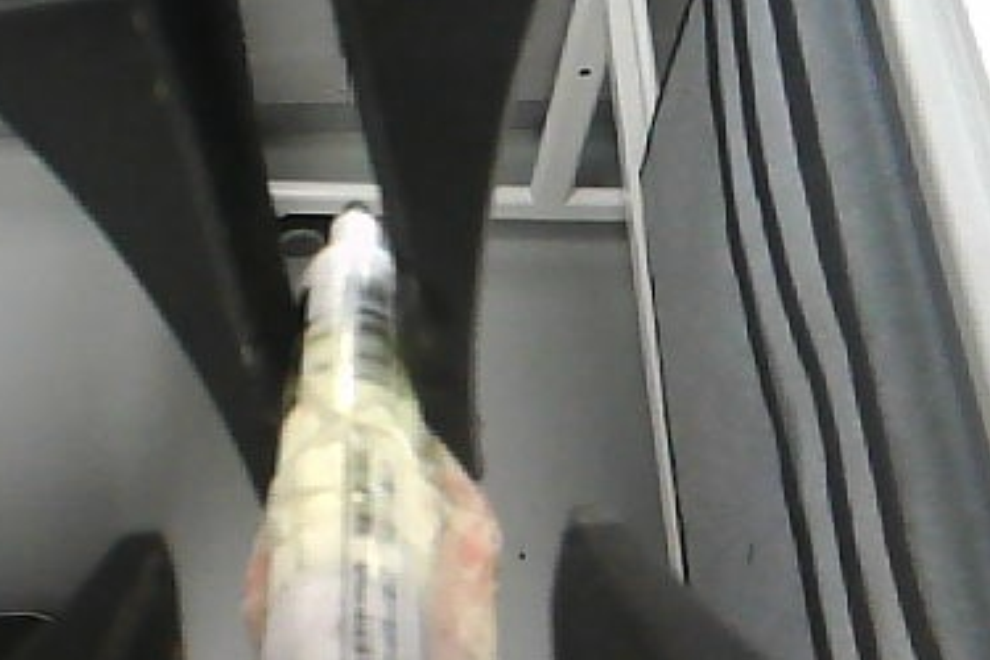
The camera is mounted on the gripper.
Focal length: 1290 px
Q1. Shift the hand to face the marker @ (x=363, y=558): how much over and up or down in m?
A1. 0.002 m left and 0.011 m up

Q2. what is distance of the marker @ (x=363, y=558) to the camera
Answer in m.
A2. 0.107 m

